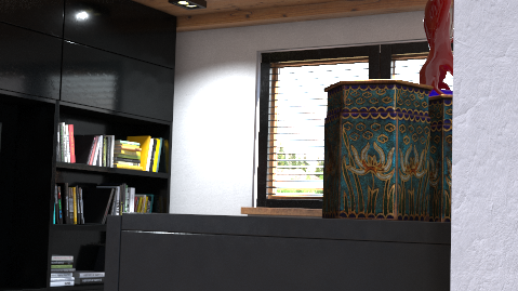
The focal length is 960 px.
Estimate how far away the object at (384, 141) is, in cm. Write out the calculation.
Edges: (376, 79), (376, 218)
Physical size ~ 13.7 cm
Apparent size = 218 - 79 = 139 px
Depth = focal length * physical size / apparent size = 960 * 13.7 / 139 = 94.6 cm
